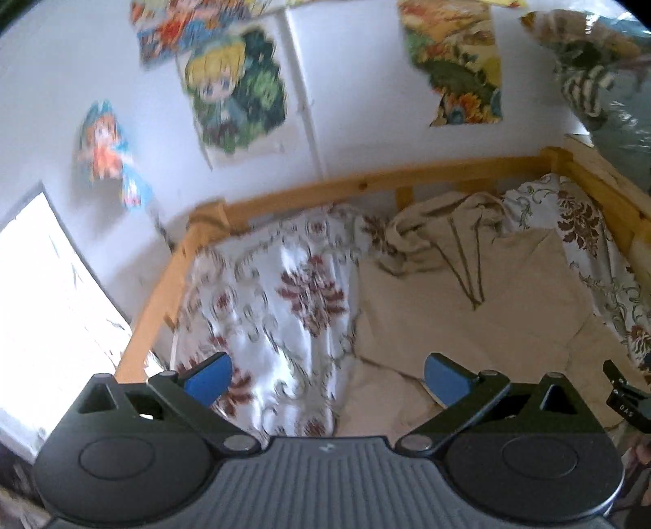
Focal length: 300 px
[request] Now determine: the spot at x=180, y=362 or the spot at x=480, y=242, which is farther from the camera?
[reply] the spot at x=480, y=242
[request] Looking at this photo, what's the depth of the floral sheet at x=277, y=293?
[reply] roughly 24.5 inches
[request] What's the depth to the spot at x=127, y=100?
[reply] roughly 23.2 inches
[request] Length of the straight line joining the spot at x=352, y=290 and the spot at x=585, y=321?
[reply] roughly 21.1 inches
[request] In this image, is the spot at x=585, y=321 over 30 inches away from the camera? (yes/no)
[reply] no
[request] What is the distance between the camera and the spot at x=352, y=290?
[reply] roughly 27.0 inches
[request] Give me the depth of the spot at x=345, y=45.
[reply] roughly 22.4 inches
[request] How far from the camera would you say the spot at x=243, y=59 is?
[reply] roughly 22.6 inches
